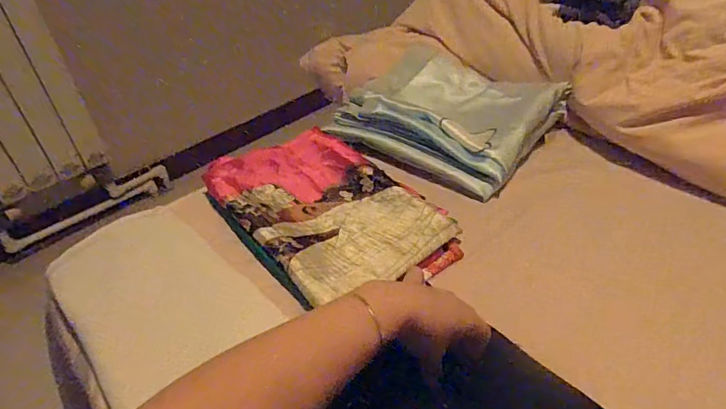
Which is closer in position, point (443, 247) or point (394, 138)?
point (443, 247)

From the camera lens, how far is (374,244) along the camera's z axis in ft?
1.780

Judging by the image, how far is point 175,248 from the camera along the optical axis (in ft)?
1.674

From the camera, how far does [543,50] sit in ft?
2.483

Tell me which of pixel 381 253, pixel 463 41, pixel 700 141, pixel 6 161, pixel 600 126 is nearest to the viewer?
pixel 6 161

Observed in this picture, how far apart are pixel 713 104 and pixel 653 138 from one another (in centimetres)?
7.7

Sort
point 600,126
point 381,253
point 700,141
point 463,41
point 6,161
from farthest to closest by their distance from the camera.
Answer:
point 463,41 → point 600,126 → point 700,141 → point 381,253 → point 6,161

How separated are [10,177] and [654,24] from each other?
78.7 centimetres

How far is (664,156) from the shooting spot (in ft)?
2.067

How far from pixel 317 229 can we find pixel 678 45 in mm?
562

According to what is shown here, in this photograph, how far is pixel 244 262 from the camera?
54.8cm

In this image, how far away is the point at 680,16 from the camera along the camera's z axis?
64.6 centimetres

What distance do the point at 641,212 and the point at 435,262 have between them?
47.9 cm

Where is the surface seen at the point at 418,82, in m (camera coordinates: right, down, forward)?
(0.101, -0.220, 0.828)

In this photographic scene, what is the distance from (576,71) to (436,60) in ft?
0.825

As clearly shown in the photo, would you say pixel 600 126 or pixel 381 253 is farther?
pixel 600 126

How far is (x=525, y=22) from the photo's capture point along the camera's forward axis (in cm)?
79.4

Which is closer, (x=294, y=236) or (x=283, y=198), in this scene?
(x=294, y=236)

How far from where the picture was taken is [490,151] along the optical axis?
2.094 feet

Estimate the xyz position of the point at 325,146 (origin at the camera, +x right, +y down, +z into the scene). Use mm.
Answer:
(-56, -85, 674)

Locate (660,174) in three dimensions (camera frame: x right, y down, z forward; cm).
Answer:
(41.3, -4.2, 63.7)

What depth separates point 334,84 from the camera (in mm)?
966

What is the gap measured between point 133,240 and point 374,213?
281 mm
